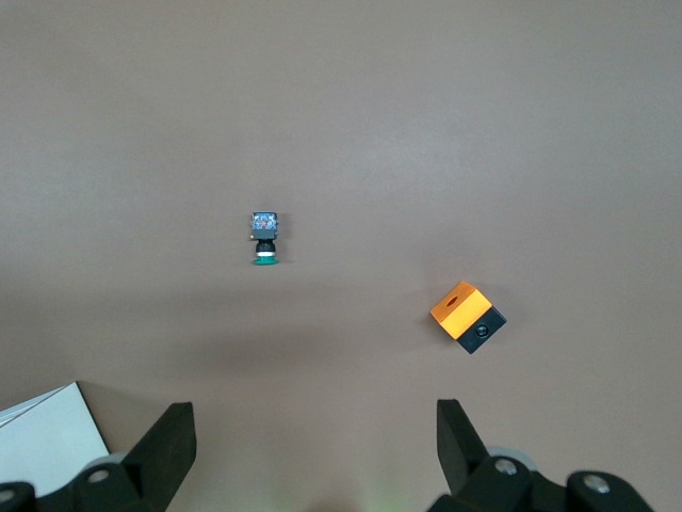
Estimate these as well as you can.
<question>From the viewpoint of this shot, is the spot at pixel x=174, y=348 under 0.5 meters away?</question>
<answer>no</answer>
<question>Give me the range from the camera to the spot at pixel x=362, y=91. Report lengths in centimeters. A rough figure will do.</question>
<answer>Looking through the camera, the spot at pixel x=362, y=91 is about 61 centimeters away.</answer>
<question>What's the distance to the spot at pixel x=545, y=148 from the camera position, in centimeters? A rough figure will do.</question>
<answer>The spot at pixel x=545, y=148 lies at roughly 62 centimeters from the camera.</answer>
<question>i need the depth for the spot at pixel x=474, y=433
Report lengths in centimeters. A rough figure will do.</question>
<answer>The camera is separated from the spot at pixel x=474, y=433 by 13 centimeters.</answer>
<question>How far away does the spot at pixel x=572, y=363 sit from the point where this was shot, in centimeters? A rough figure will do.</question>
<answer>The range from the camera to the spot at pixel x=572, y=363 is 66 centimeters.</answer>
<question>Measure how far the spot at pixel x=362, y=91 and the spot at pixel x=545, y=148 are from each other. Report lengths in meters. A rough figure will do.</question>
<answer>A string stretched from the spot at pixel x=362, y=91 to the spot at pixel x=545, y=148 would measure 0.29 meters.</answer>
